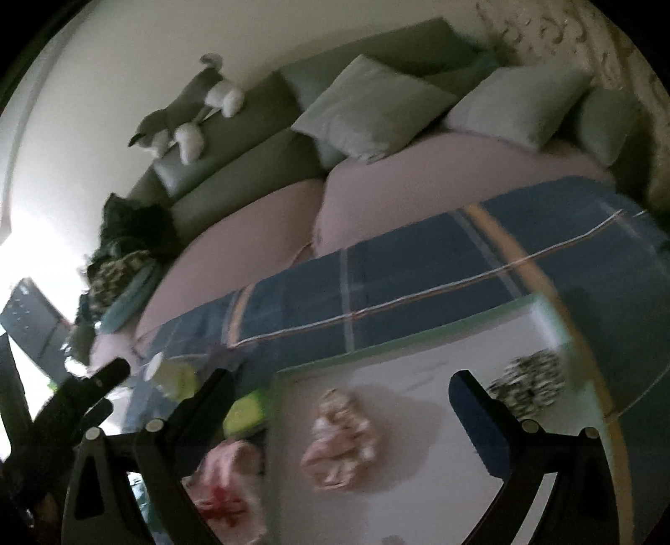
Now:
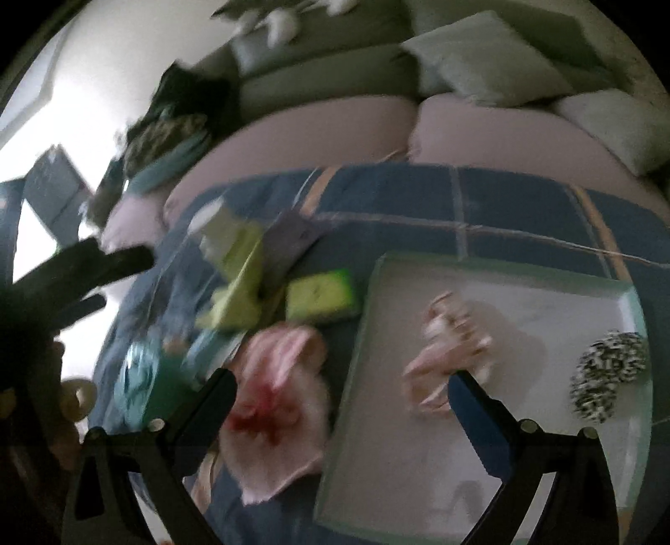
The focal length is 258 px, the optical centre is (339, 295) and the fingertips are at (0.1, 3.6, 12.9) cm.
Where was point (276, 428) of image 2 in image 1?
[231, 514]
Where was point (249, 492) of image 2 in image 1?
out of view
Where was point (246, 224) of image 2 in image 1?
[184, 367]
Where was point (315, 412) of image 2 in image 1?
[254, 500]
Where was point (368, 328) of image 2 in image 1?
[277, 433]
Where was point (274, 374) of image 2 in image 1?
[221, 479]
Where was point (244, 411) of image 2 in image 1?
[206, 507]
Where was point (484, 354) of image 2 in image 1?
[364, 436]
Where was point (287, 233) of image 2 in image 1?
[218, 364]
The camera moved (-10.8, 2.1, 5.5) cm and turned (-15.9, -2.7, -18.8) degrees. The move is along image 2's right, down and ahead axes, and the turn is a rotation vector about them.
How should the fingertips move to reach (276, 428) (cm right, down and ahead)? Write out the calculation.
Same point in image 1: (231, 514)
Lens distortion: too large to triangulate
Estimated depth ≈ 16.5 cm
Right of the camera ≈ -4.6 cm
Down from the camera ≈ 9.6 cm
Offset = (right, down, depth) − fingertips = (-4.6, 9.6, 16.5) − (0.1, 3.6, 12.9) = (-4.7, 6.0, 3.6) cm
Between the fingers? no
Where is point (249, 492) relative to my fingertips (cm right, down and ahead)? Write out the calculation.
Same point in image 1: out of view, so can't triangulate
Estimated depth ≈ 15.0 cm
Right of the camera ≈ -7.2 cm
Down from the camera ≈ 15.6 cm
Offset = (right, down, depth) − fingertips = (-7.2, 15.6, 15.0) − (0.1, 3.6, 12.9) = (-7.3, 12.0, 2.1) cm
Between the fingers? no
